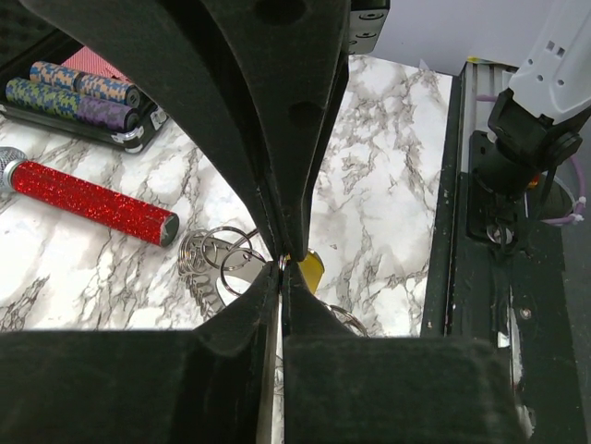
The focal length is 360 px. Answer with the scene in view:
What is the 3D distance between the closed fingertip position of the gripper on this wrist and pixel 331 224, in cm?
28.5

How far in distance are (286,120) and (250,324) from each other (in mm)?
49

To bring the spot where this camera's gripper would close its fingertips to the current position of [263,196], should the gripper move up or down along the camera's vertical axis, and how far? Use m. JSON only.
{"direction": "up", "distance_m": 0.028}

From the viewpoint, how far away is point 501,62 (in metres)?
0.645

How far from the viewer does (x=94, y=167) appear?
0.452 meters

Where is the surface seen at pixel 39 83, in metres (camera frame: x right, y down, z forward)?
(-0.339, -0.186, 0.468)

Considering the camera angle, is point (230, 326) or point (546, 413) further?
point (546, 413)

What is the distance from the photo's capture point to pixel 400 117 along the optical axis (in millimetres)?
553

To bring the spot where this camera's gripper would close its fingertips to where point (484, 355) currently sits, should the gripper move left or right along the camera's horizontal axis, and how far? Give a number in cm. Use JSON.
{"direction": "right", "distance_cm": 2.4}

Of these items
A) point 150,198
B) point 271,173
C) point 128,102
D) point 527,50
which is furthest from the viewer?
point 527,50

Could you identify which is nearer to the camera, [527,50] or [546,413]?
[546,413]

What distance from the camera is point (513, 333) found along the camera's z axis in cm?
36.6

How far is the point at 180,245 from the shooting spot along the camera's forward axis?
39.4cm

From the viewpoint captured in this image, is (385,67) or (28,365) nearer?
(28,365)

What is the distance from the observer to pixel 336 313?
36.5cm

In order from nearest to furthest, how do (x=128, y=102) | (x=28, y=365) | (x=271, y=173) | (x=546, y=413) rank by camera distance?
1. (x=28, y=365)
2. (x=271, y=173)
3. (x=546, y=413)
4. (x=128, y=102)

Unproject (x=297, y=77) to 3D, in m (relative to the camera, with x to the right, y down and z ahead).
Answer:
(0.000, -0.030, 0.073)

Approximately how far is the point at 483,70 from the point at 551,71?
0.372 metres

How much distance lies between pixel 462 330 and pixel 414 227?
0.424ft

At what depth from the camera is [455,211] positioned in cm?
45.8

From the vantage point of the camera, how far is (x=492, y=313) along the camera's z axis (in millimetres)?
381

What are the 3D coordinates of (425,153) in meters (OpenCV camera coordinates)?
(0.181, -0.104, 0.513)

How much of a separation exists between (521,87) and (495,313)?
0.230m

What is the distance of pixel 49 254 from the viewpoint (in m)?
0.380

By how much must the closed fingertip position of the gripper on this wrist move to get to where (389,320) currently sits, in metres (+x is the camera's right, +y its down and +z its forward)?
(0.099, 0.077, 0.218)

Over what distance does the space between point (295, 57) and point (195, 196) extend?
0.391 meters
